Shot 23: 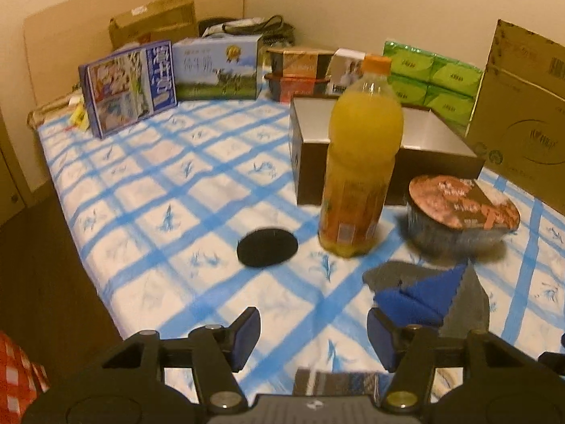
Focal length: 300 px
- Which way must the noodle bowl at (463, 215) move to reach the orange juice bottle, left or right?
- Left
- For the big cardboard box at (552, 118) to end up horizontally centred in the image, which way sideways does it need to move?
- Left
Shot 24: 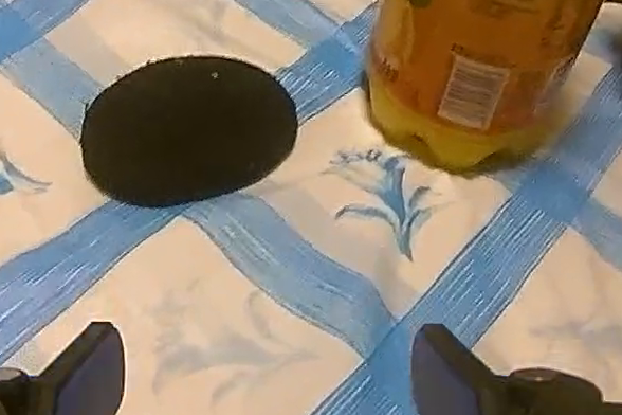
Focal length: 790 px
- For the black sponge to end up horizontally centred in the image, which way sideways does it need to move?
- Right
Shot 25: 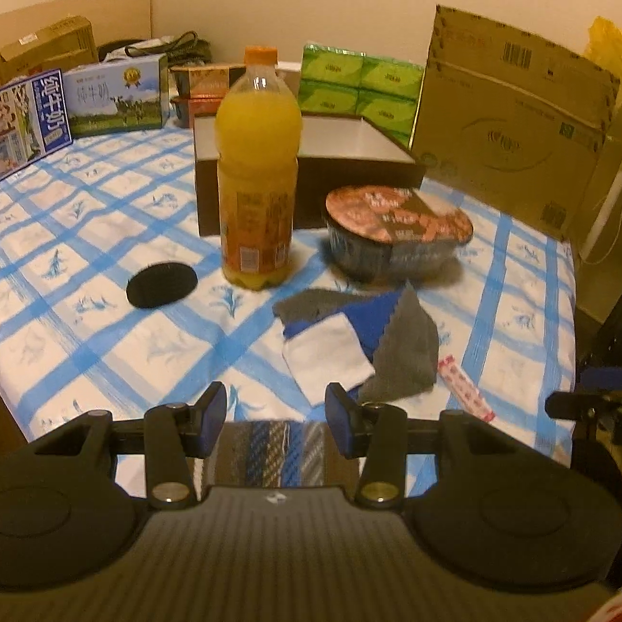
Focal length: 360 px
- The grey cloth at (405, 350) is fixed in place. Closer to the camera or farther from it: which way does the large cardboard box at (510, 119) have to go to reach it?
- Closer
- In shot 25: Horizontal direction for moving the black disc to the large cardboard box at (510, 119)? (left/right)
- Right
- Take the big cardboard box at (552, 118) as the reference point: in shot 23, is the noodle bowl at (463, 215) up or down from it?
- Down
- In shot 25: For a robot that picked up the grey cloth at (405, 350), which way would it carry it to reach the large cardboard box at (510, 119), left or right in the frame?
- Right
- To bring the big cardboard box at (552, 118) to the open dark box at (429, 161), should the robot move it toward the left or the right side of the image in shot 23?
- Left
